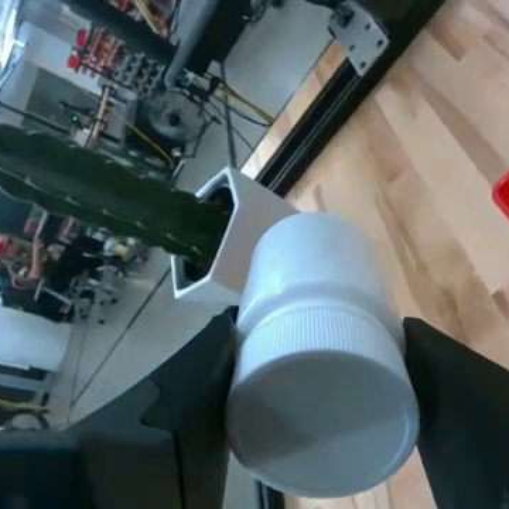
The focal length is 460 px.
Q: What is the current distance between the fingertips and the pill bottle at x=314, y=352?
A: about 3.6 cm
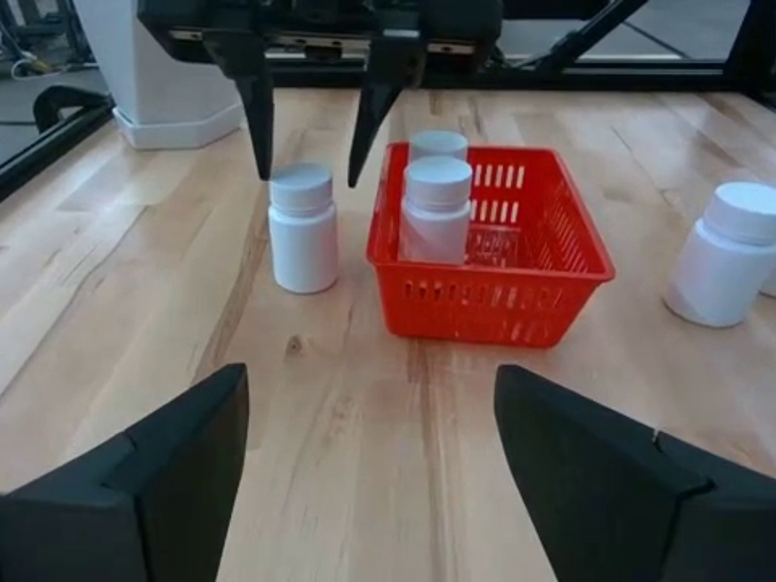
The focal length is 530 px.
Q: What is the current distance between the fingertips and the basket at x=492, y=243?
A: about 27.1 cm
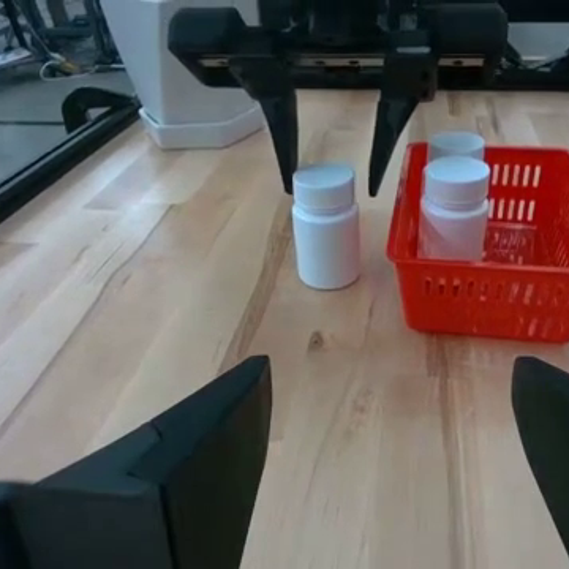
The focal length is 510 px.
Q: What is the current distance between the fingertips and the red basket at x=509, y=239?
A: about 27.1 cm
